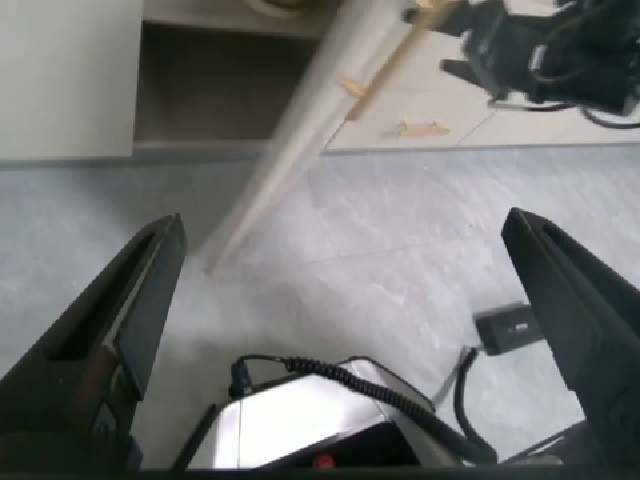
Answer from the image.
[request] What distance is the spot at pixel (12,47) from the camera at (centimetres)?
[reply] 48.5
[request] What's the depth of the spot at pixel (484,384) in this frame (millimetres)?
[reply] 1010
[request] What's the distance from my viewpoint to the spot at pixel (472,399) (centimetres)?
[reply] 98.3
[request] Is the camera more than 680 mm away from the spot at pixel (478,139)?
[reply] yes
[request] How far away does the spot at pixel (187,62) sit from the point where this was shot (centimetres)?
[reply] 80.9
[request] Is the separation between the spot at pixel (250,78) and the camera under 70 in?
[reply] yes
